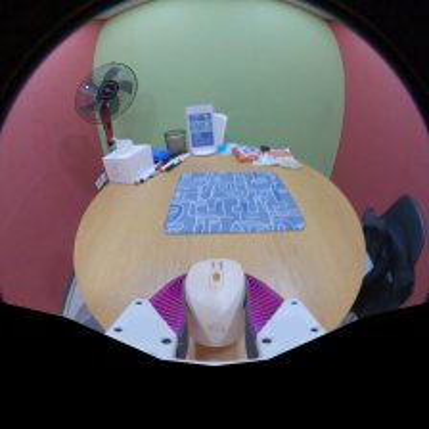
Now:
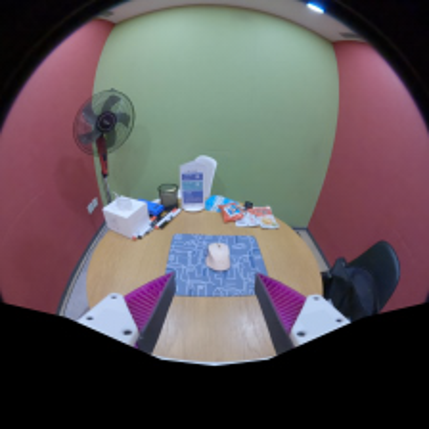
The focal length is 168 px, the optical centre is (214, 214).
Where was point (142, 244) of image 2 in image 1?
[145, 187]
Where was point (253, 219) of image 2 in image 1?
[272, 159]
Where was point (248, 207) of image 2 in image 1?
[264, 150]
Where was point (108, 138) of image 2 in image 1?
[111, 107]
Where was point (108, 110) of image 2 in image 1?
[109, 79]
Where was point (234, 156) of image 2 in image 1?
[245, 114]
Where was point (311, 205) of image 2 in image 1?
[328, 167]
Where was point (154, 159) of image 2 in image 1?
[161, 125]
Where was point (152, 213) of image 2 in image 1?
[157, 159]
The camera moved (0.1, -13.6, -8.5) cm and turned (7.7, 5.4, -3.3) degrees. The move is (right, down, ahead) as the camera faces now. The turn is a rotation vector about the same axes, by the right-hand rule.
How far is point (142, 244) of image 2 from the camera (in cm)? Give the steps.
In image 1: (145, 187)
Lens distortion: too large to triangulate
Depth by eye ≈ 53.8 cm
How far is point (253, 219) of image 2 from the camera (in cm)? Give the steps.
In image 1: (272, 159)
Lens distortion: too large to triangulate
Depth by eye ≈ 70.7 cm
